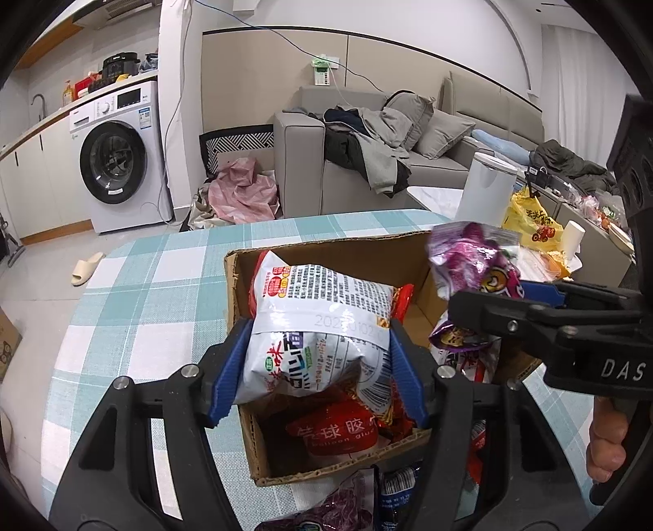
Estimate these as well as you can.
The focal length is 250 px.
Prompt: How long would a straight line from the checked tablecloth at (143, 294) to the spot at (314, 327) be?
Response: 37.1 cm

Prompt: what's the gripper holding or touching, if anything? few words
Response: a white and red snack packet

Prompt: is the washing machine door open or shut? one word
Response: Shut

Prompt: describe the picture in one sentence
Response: A gripper with blue-padded fingers holds a white and red packet over an open cardboard box of snacks on a checked tablecloth, with a cluttered grey sofa and a washing machine behind.

